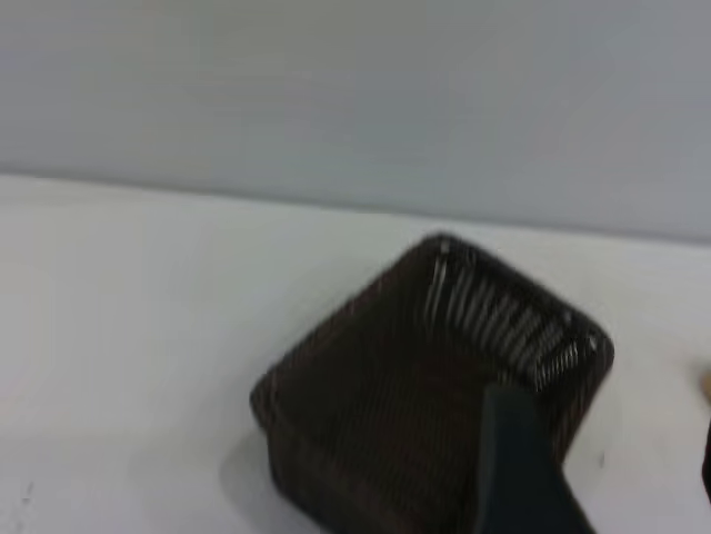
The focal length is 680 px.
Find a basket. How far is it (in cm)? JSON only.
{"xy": [367, 389], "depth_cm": 59.8}
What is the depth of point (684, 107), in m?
0.760
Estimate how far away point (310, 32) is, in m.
0.650
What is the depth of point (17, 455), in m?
0.490
